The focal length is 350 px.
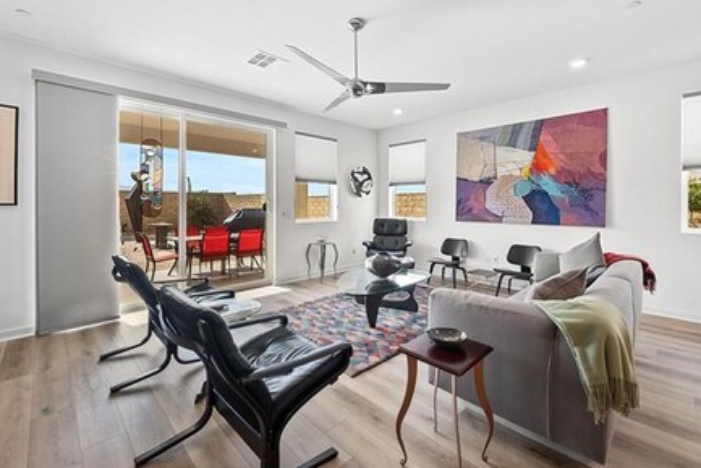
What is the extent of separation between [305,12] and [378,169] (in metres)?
4.43

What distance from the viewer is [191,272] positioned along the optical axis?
5.37 meters

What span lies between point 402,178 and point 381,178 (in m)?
0.52

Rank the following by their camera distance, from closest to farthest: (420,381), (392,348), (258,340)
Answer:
(258,340) < (420,381) < (392,348)

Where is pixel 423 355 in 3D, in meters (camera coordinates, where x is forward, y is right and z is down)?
(1.65, 0.34, 0.53)

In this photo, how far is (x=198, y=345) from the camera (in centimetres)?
179

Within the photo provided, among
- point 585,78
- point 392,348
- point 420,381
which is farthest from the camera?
point 585,78

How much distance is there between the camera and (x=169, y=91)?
165 inches

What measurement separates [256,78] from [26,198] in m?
2.54

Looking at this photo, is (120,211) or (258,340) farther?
(120,211)

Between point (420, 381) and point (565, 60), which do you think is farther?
point (565, 60)

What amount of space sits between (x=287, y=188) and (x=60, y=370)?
133 inches

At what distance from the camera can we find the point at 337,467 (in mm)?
1888

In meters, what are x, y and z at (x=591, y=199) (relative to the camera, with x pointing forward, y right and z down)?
(4.16, 3.03, -0.45)

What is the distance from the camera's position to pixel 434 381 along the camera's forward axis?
7.65 ft

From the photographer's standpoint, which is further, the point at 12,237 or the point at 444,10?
the point at 12,237

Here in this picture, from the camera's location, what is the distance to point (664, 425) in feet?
6.78

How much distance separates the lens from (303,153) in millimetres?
5809

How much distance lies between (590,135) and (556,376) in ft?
11.9

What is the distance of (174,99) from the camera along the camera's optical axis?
4.22 meters

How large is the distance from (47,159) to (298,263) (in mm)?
3342

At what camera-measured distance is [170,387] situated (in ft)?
8.83

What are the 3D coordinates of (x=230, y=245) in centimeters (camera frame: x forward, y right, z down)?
(528, -170, 10)
